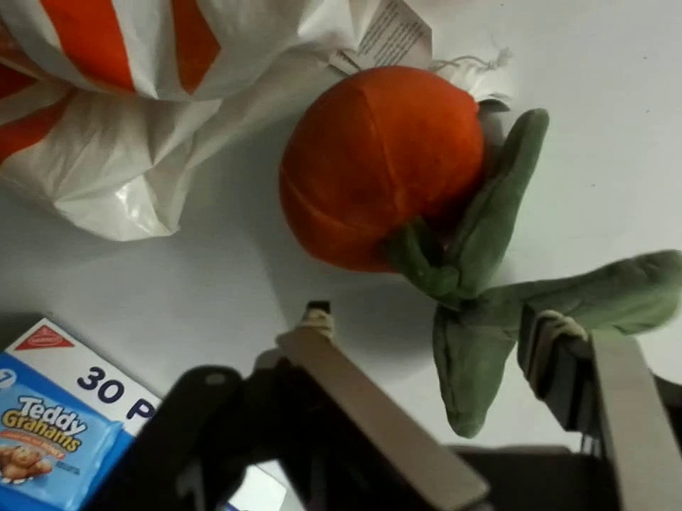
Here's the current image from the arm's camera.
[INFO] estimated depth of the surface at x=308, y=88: 0.235 m
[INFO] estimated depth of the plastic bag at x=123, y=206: 0.236 m
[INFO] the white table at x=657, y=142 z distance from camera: 0.203 m
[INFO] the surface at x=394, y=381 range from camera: 0.319 m
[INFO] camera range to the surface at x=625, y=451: 0.082 m
